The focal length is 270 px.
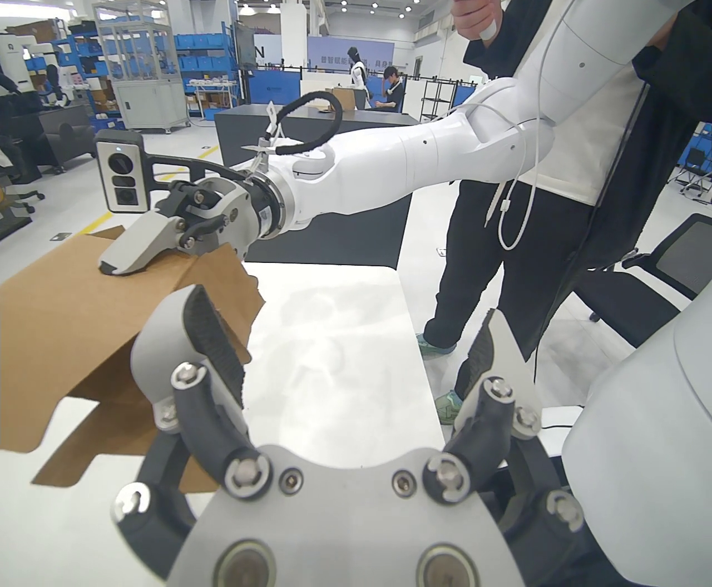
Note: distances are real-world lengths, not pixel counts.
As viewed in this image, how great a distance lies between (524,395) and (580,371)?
162.0 cm

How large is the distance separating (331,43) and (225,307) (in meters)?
7.310

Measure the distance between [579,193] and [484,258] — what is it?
0.311 meters

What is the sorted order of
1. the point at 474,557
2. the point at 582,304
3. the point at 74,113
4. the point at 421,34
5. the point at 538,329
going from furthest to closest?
1. the point at 421,34
2. the point at 74,113
3. the point at 582,304
4. the point at 538,329
5. the point at 474,557

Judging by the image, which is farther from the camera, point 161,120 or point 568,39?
point 161,120

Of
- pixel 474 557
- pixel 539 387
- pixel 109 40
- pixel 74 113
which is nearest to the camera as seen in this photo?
pixel 474 557

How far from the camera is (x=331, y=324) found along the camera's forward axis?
47.4 cm

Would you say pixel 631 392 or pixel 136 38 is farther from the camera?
pixel 136 38

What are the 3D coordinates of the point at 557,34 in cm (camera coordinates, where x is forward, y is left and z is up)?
(25.0, -22.5, 28.1)

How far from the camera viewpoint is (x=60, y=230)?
194.0 centimetres

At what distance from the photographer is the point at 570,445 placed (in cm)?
28.0

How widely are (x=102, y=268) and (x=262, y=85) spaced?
6.931m

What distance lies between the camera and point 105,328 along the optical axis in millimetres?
123

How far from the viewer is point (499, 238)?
670 millimetres

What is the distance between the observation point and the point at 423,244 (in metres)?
2.162

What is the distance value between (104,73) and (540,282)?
6.985 metres

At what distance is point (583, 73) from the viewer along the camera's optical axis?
25.7 cm

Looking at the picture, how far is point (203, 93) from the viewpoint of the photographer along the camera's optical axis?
5030mm

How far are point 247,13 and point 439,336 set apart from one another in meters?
7.685

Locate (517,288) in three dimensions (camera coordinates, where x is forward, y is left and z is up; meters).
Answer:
(0.670, -0.435, 0.023)

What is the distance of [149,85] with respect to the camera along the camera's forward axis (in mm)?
4023

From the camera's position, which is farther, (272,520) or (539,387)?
(539,387)

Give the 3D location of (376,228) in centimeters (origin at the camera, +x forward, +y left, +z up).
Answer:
(112.6, -12.2, 29.2)
